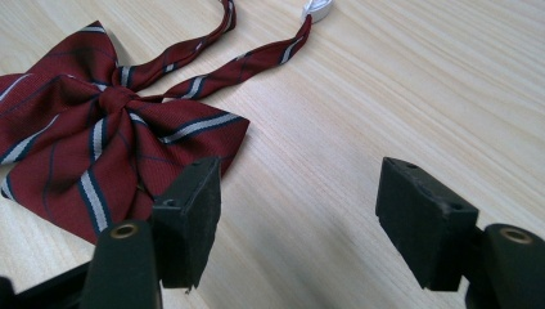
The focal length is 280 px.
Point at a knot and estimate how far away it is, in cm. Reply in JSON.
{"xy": [116, 95], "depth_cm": 13.6}
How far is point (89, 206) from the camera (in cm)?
11.8
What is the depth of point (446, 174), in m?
0.139
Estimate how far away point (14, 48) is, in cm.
16.9
